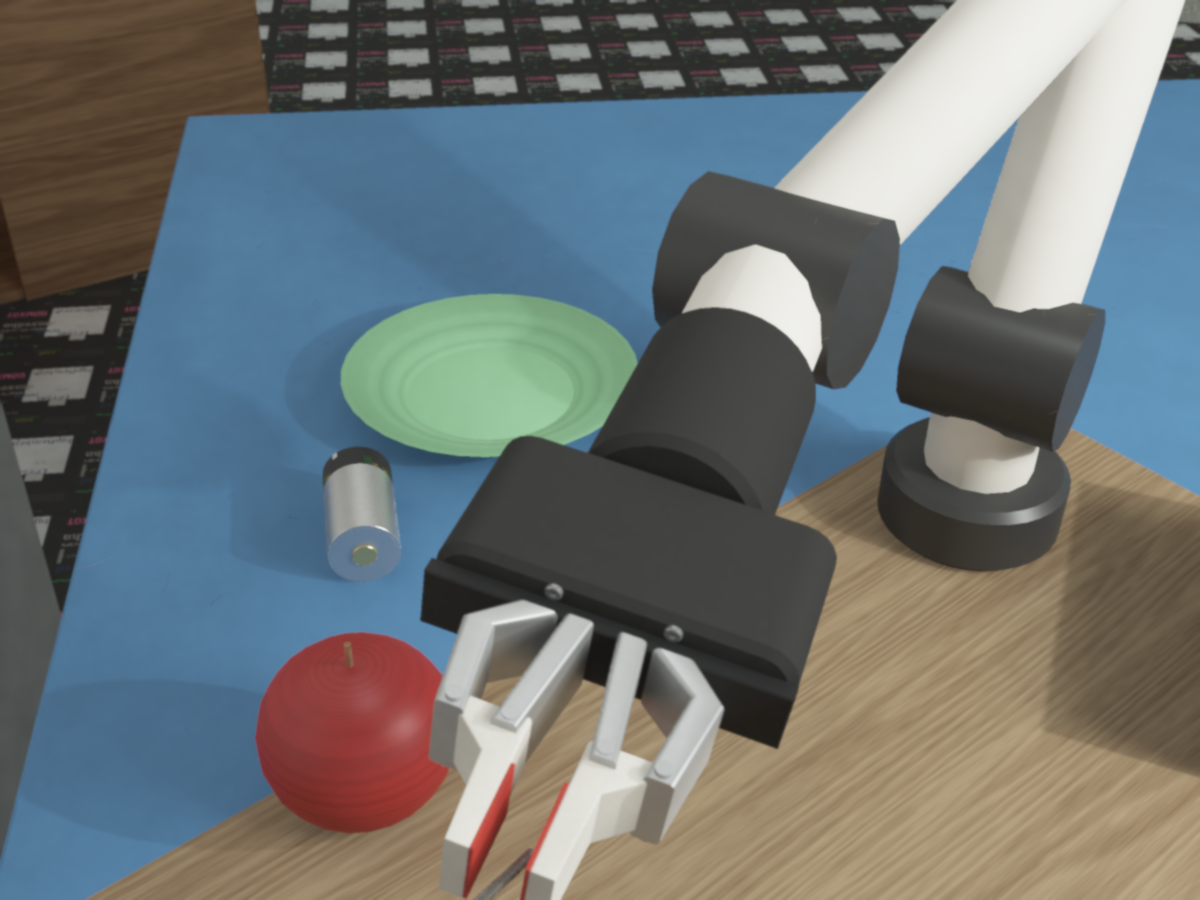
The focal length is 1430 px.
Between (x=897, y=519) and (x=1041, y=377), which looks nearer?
(x=1041, y=377)

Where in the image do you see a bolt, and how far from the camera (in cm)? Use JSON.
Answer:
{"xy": [505, 876], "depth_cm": 33.2}

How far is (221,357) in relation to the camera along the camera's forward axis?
0.80 m

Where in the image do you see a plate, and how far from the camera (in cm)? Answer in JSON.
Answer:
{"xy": [486, 373], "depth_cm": 78.8}

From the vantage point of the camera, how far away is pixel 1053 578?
663 millimetres

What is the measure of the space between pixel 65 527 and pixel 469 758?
1.57 m

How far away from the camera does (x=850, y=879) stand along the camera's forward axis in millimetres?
526

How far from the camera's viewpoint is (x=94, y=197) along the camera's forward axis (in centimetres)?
220.8

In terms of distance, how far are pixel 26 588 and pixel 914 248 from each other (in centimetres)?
81.3

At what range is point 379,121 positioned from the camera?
1.07 meters

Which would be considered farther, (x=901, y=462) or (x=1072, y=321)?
(x=901, y=462)

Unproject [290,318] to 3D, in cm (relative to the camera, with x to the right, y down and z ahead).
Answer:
(-18.1, -7.7, 84.0)

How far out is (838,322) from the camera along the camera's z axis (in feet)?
1.67

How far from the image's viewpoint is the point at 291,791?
507 millimetres

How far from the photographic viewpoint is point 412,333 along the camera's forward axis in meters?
0.80

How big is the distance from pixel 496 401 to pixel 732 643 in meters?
0.41

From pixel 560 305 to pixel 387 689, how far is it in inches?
14.06

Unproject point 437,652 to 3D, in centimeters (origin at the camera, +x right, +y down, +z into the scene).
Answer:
(-7.0, 8.7, 61.8)
